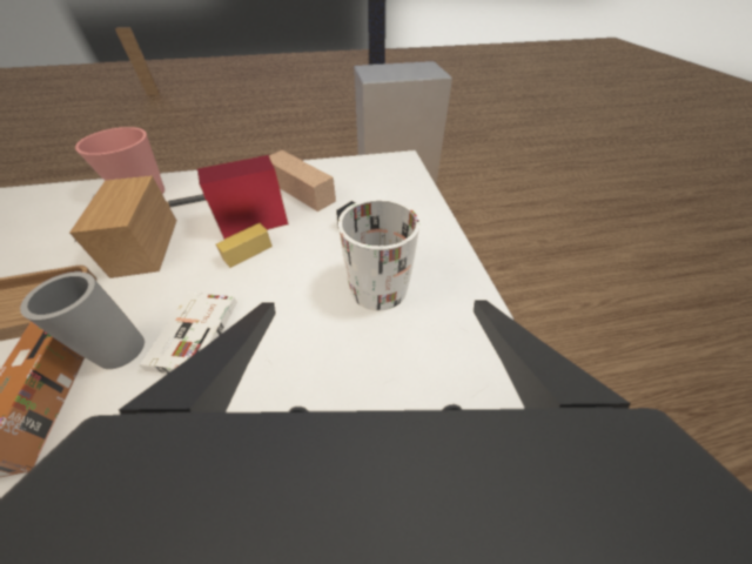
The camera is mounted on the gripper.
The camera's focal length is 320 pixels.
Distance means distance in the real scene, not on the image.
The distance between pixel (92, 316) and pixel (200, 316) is 7.9 cm.
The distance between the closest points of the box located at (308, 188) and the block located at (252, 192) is 2.8 cm.
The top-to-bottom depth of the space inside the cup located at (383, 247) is 8.5 cm.
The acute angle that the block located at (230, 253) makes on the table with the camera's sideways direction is 42 deg.
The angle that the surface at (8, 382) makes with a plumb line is 90 deg.
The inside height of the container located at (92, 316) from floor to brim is 7.6 cm.
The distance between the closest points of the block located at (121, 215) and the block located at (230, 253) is 6.7 cm.
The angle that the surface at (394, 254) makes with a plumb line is 1 deg.
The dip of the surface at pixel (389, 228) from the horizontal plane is 88 deg.
